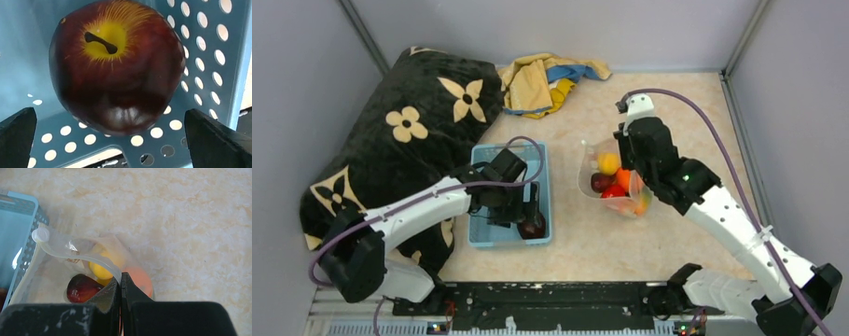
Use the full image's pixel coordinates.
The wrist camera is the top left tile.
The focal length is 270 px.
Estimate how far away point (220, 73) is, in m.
0.14
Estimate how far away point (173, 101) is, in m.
0.19
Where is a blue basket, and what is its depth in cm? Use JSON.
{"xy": [229, 18], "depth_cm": 11.9}
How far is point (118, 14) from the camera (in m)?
0.13
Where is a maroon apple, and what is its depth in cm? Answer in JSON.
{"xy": [115, 63], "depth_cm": 12.6}
